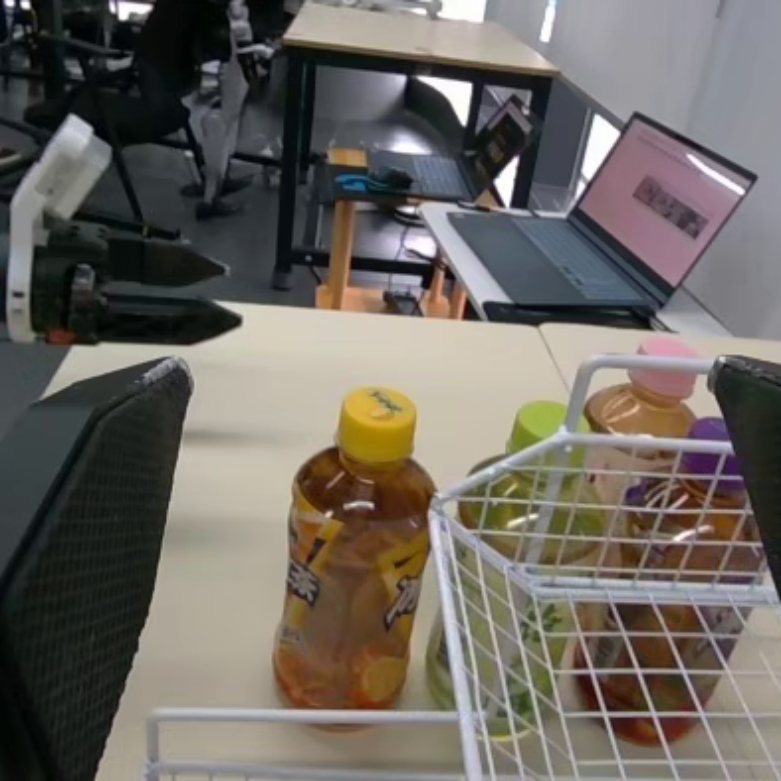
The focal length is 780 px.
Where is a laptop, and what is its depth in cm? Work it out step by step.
Pixel: (661, 197)
Edge pixels: (503, 290), (735, 165)
Apparent span = √((735 - 503)² + (290 - 165)²) = 264 px
Physical span ≈ 36.1 cm
Distance = focal length × physical span / apparent span = 780 × 36.1 / 264 = 106.7 cm
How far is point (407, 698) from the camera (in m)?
0.358
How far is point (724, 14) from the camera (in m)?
1.273
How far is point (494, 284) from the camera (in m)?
1.065
